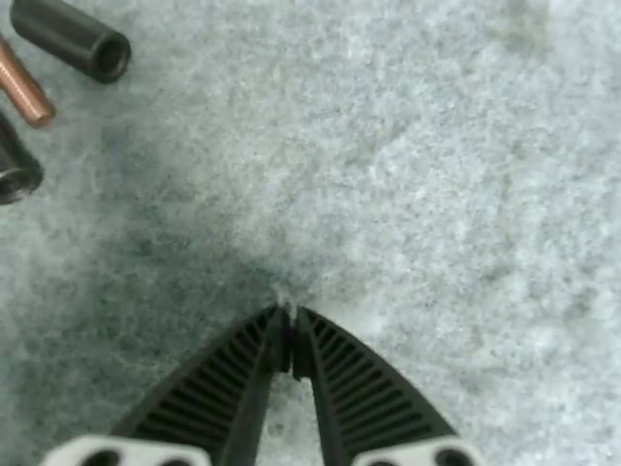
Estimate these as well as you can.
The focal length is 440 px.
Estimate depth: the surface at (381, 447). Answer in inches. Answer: 3.1
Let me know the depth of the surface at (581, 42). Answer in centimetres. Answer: 14.2
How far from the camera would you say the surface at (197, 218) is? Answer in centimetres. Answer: 13.7
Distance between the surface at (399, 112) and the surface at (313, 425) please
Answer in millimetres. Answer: 99
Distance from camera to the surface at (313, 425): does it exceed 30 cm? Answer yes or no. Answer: No.
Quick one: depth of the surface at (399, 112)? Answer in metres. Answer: 0.141
